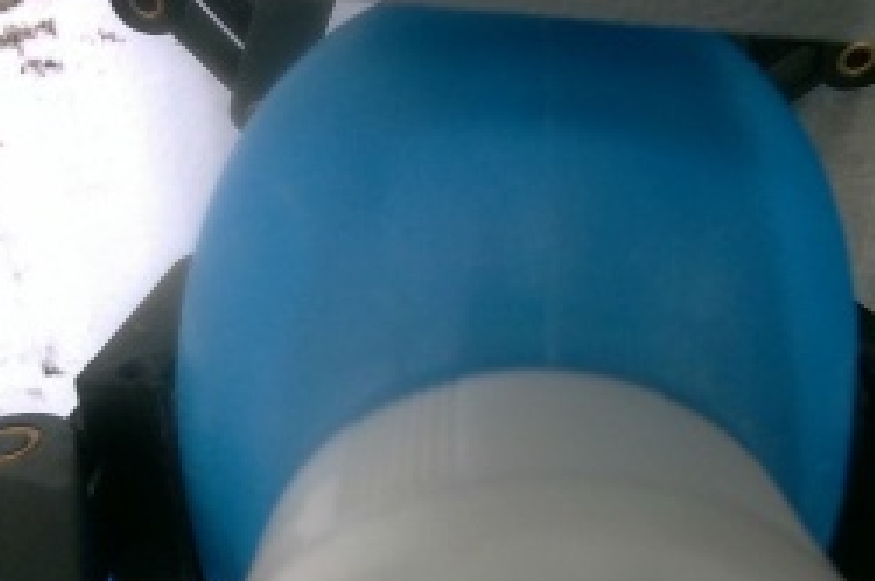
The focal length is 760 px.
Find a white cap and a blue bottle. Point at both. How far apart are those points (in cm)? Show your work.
White cap: pixel (523, 547), depth ≈ 4.6 cm
Blue bottle: pixel (509, 253), depth ≈ 6.5 cm
Difference across the image ≈ 1.8 cm
Depth difference = 6.5 − 4.6 = 1.9 cm
Straight-line distance = √(difference across the image² + depth difference²) = √(1.8² + 1.9²) = 2.6 cm
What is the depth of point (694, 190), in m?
0.068
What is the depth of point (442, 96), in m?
0.070
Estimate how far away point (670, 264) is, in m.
0.066
